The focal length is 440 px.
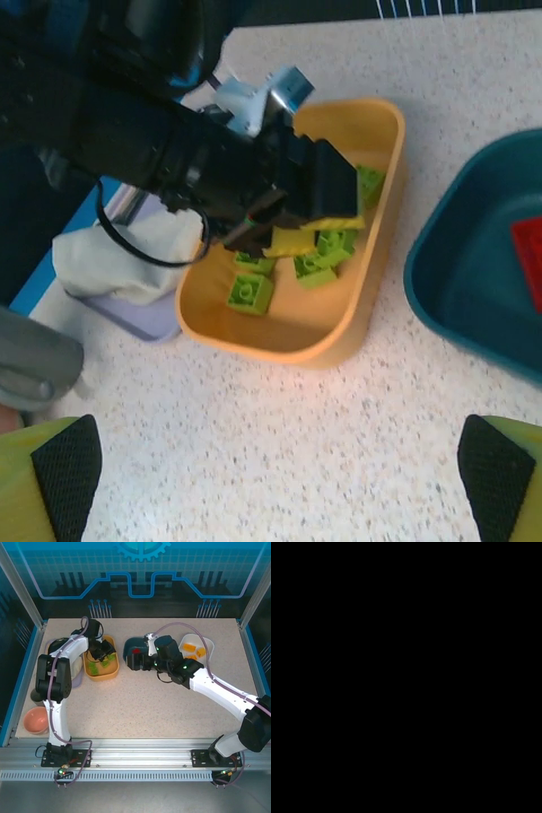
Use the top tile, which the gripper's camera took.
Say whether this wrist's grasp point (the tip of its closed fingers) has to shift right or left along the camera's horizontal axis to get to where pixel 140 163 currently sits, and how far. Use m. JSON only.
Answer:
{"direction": "left", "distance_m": 0.071}

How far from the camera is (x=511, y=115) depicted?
39.0 centimetres

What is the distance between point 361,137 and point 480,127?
106 mm

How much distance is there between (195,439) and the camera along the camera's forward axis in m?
0.378

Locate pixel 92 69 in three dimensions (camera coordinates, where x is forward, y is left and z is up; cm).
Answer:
(20.8, 8.4, 9.5)

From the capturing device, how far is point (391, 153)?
1.348 feet

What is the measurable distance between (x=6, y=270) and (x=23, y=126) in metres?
0.515

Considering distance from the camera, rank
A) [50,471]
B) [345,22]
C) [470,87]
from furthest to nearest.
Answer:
[345,22] > [470,87] > [50,471]

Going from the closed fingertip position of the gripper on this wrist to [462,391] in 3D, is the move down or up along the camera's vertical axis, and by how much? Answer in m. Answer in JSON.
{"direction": "down", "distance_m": 0.048}

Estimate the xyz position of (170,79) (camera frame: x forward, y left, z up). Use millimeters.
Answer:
(230, 52, 100)

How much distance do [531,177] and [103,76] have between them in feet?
0.985

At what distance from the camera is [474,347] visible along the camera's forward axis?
0.252 meters

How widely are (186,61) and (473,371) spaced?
0.269m

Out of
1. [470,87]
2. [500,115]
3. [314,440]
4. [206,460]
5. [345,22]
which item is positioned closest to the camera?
[314,440]

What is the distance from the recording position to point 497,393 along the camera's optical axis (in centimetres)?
29.2

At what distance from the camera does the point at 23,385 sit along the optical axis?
423 mm

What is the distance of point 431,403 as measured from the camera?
30.8cm

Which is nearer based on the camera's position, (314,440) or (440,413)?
(440,413)

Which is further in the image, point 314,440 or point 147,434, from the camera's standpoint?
point 147,434

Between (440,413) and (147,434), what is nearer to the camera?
(440,413)

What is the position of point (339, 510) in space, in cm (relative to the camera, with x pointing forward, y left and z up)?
(30.2, -4.7, -16.5)

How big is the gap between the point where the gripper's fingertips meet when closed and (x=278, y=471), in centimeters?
26.8

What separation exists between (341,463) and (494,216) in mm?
224

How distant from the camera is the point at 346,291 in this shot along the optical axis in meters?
0.377

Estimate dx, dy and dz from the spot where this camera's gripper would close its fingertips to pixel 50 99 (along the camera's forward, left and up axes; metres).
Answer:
(0.097, 0.097, 0.109)

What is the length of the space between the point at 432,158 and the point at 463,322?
0.541ft

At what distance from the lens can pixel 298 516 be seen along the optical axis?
1.023 ft
